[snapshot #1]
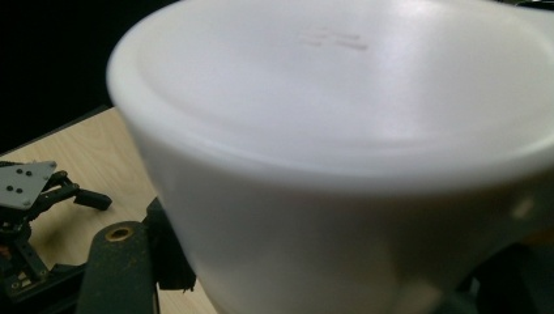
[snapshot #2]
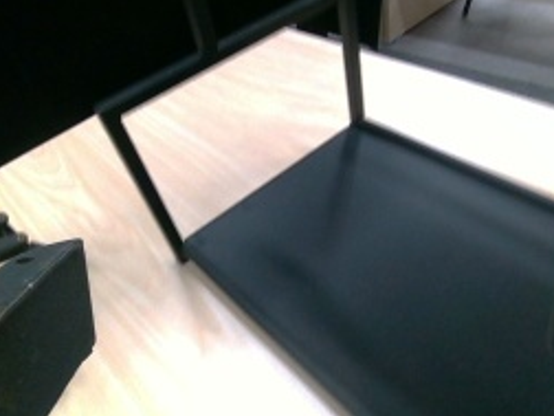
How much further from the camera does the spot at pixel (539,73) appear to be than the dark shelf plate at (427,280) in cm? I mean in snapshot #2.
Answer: The spot at pixel (539,73) sits 113.9 cm further back.
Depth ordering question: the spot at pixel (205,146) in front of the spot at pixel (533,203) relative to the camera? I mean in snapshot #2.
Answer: No
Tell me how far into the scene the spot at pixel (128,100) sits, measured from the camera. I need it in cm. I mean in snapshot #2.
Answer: Close to 25.2 cm.
